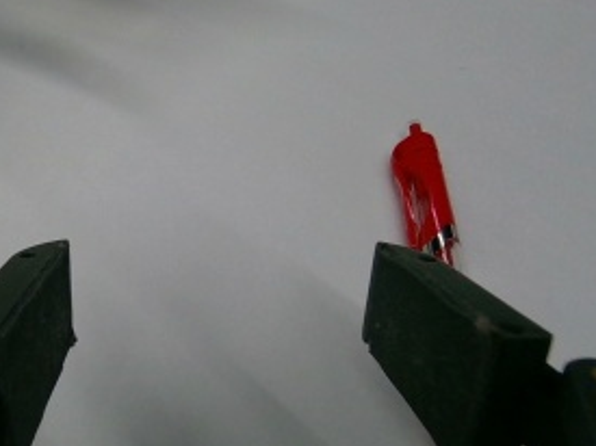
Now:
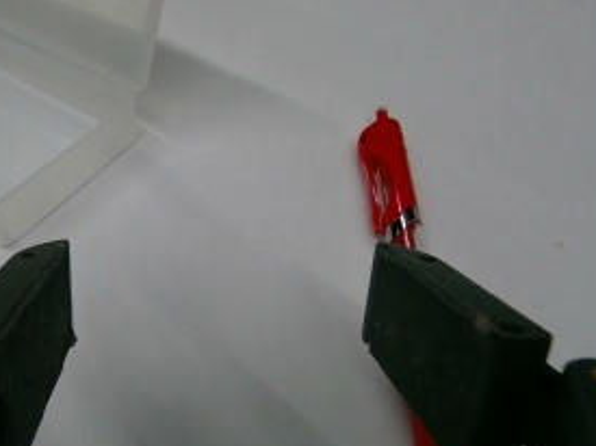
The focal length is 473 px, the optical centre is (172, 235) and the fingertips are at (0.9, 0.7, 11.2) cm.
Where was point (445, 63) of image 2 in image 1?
[478, 75]
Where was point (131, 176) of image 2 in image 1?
[144, 178]
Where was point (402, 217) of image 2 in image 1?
[439, 235]
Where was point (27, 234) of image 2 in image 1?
[35, 230]
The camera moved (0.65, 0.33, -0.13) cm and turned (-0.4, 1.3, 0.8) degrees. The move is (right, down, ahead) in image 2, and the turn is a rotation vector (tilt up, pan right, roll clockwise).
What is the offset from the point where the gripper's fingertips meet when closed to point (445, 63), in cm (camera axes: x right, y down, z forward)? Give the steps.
Match in image 1: (478, 75)
Lens distortion: small
With the camera's turn undone = (478, 75) rotated by (0.4, -1.3, -0.8) degrees = (461, 69)
Shift in x = 461 - 445 = 16 px
Pixels from centre = 461 - 172 = 289 px
Depth = (focal length * move right - pixels from centre * move ahead) / shift = (473 * 0.65 - 289 * (-0.13)) / 16 = (307.45 - (-37.57)) / 16 = 345.02 / 16 = 21.6 cm
Right of the camera = (x - centre x) * depth / focal length = (445 - 172) * 21.6 / 473 = 12.5 cm
Down from the camera = (y - centre y) * depth / focal length = (63 - 235) * 21.6 / 473 = -7.9 cm
From the fingertips = (right, down, depth) - fingertips = (12.5, -7.9, 21.6) - (0.9, 0.7, 11.2) = (11.6, -8.6, 10.4) cm
Between the fingers? no
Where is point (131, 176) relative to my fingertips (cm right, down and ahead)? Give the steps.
Match in image 1: (144, 178)
Lens distortion: small
With the camera's turn undone = (144, 178) rotated by (0.4, -1.3, -0.8) degrees = (132, 175)
Shift in x = 132 - 131 = 1 px, too small to triangulate
Depth: about 17.6 cm
Right of the camera = (x - centre x) * depth / focal length = (131 - 172) * 17.6 / 473 = -1.5 cm
Down from the camera = (y - centre y) * depth / focal length = (176 - 235) * 17.6 / 473 = -2.2 cm
From the fingertips = (right, down, depth) - fingertips = (-1.5, -2.2, 17.6) - (0.9, 0.7, 11.2) = (-2.4, -2.9, 6.4) cm
Between the fingers? no
